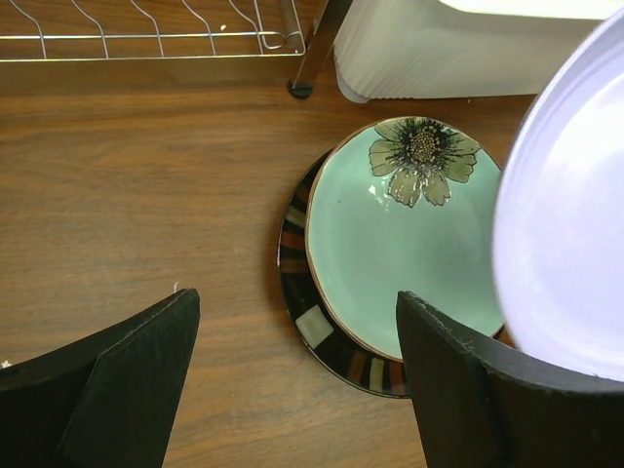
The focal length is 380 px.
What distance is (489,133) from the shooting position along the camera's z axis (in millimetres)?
416

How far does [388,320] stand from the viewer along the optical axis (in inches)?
11.53

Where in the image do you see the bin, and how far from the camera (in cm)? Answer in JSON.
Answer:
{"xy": [439, 54], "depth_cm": 28.1}

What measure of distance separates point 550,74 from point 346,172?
0.767ft

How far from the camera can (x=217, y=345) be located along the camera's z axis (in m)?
0.300

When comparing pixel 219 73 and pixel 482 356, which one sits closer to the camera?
pixel 482 356

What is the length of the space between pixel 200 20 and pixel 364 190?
216mm

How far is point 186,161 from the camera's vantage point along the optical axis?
0.316 m

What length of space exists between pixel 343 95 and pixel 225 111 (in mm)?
116

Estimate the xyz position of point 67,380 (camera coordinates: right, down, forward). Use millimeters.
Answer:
(-45, 26, 68)

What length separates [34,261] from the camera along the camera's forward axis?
272 millimetres

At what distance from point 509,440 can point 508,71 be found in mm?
354

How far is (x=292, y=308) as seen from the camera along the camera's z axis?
0.284 m

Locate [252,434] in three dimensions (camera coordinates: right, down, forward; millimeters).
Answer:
(-52, 155, 297)

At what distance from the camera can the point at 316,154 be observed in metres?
0.352

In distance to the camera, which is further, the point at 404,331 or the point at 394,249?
the point at 394,249

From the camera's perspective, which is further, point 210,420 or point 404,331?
point 210,420

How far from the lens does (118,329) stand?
0.100 m
